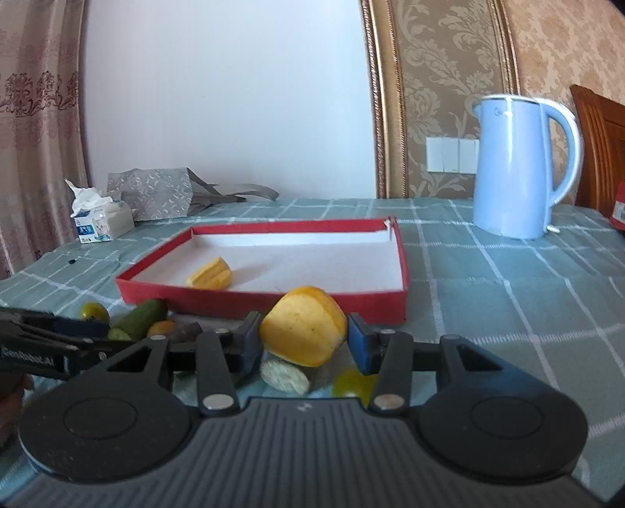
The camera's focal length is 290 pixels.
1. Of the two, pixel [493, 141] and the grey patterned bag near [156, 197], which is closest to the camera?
pixel [493, 141]
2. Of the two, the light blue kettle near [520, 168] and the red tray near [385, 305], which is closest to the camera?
the red tray
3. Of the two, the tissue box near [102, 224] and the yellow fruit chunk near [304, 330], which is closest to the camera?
the yellow fruit chunk
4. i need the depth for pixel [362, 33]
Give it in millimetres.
around 587 millimetres
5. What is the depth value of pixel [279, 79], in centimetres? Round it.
around 76 centimetres
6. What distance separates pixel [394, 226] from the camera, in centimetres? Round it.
around 37 centimetres
